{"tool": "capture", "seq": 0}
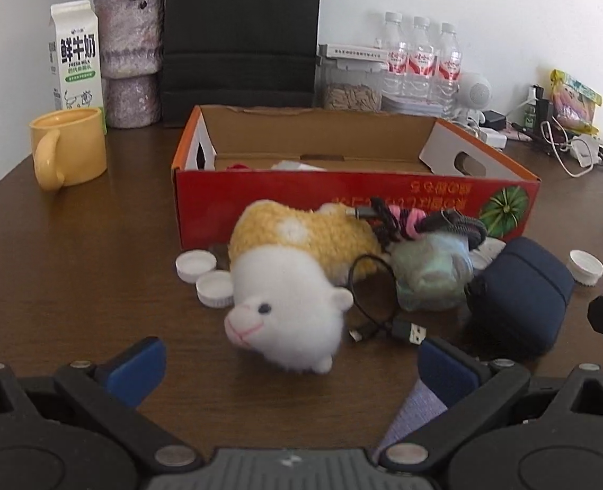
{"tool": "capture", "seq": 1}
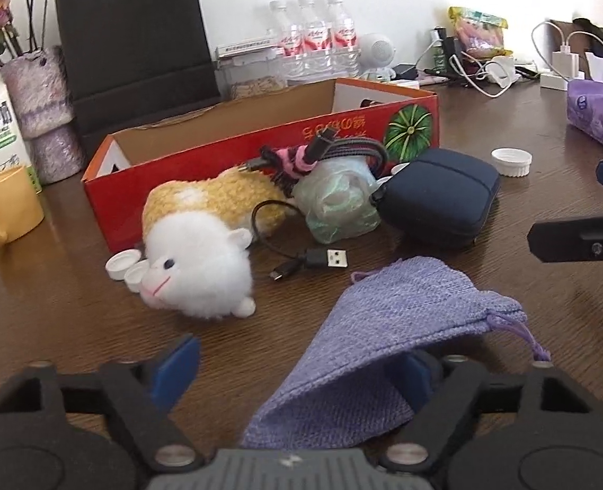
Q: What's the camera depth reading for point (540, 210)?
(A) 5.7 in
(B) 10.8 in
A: (B) 10.8 in
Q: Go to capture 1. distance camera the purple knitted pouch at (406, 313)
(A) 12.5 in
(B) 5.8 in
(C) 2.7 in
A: (B) 5.8 in
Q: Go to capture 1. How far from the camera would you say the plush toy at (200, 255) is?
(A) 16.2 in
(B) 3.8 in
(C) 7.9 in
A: (C) 7.9 in
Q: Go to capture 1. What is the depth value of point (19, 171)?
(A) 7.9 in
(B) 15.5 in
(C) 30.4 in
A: (B) 15.5 in
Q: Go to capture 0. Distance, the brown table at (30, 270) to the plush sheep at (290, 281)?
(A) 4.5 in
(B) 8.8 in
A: (B) 8.8 in
